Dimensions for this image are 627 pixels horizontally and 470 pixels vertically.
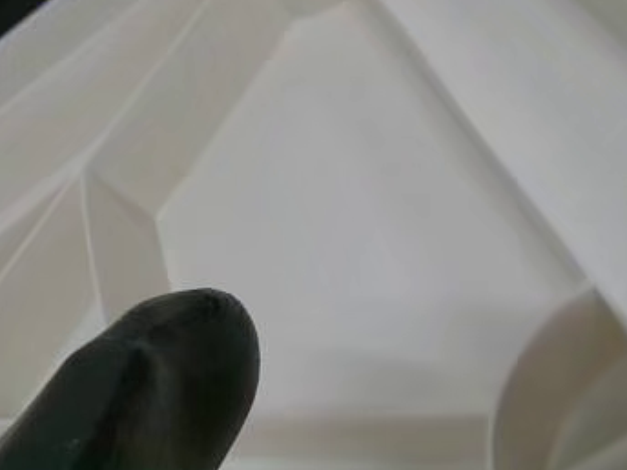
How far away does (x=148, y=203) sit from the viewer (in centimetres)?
23.3

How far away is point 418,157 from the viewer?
0.177 metres

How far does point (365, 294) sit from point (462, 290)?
0.024m

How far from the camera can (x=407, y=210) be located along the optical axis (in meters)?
0.169

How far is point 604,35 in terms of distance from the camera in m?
0.164

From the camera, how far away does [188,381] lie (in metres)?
0.083

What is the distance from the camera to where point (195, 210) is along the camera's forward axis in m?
0.221

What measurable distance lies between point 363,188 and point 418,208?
0.065 feet

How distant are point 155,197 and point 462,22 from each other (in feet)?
0.345

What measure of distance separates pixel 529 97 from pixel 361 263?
0.054 meters

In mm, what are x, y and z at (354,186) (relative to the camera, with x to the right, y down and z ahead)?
(11, -12, 185)

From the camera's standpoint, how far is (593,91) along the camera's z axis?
15.6cm

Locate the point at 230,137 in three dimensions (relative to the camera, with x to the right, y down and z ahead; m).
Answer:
(-0.024, -0.029, 0.230)

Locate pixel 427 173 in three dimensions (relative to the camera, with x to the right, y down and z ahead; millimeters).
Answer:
(27, -14, 172)

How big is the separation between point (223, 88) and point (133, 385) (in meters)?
0.182

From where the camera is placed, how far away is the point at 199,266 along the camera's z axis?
207 mm

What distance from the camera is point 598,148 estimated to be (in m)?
0.147
